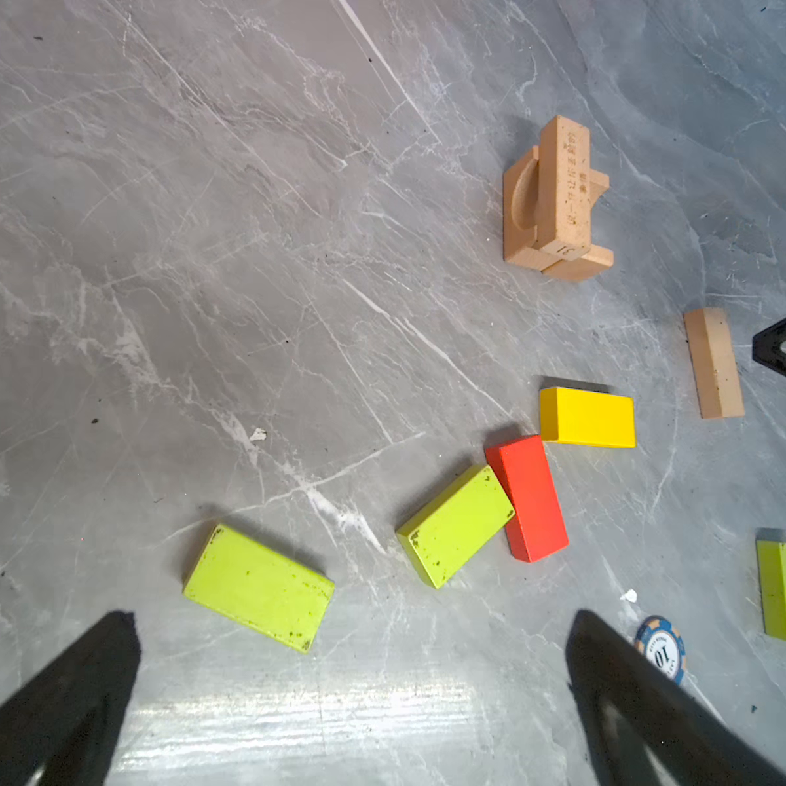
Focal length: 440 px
What's the depth of the red block located at (519, 460) in this frame? [inches] A rough figure will do. 10 inches
What's the depth of the lime green block located at (252, 585) in this frame? [inches] A rough figure will do. 8 inches
What's the depth of the yellow block located at (584, 418) in this frame? [inches] A rough figure will do. 10 inches
